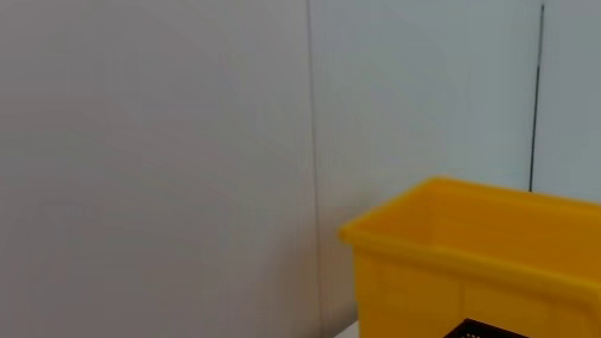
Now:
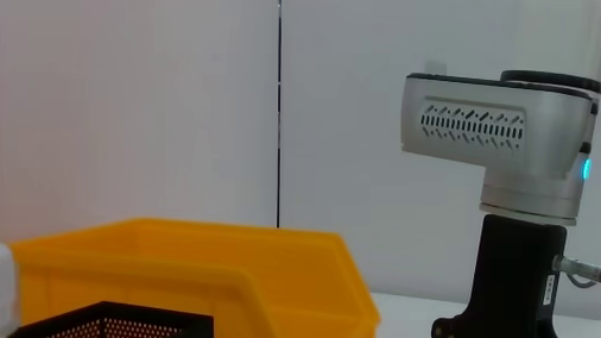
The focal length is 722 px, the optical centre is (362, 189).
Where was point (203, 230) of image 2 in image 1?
[502, 197]
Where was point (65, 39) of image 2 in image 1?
[362, 3]
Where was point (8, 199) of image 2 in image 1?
[322, 169]
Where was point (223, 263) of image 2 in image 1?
[524, 231]
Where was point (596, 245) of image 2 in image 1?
out of view
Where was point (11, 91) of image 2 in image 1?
[322, 67]
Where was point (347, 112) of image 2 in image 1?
out of view
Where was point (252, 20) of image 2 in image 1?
out of view
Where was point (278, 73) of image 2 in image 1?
out of view
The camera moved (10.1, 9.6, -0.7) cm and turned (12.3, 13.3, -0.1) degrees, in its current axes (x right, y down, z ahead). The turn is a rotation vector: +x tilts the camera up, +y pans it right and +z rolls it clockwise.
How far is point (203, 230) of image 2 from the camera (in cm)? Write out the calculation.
Same point in image 1: (502, 197)
Lens distortion: small
With the camera's turn undone = (502, 197) rotated by (-12.3, -13.3, 0.1) degrees = (333, 354)
Disparity in x = 333 − 203 = 130 px
Pixels from centre = 333 − 362 = -29 px
Depth = (focal length × move right − pixels from centre × move ahead) / disparity = (722 × 10.1 − (-29) × (-0.7)) / 130 = (7292.2 − 20.3) / 130 = 7271.9 / 130 = 55.9 cm
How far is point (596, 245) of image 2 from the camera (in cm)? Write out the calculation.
Same point in image 1: out of view, so can't triangulate
Estimated depth ≈ 78.2 cm
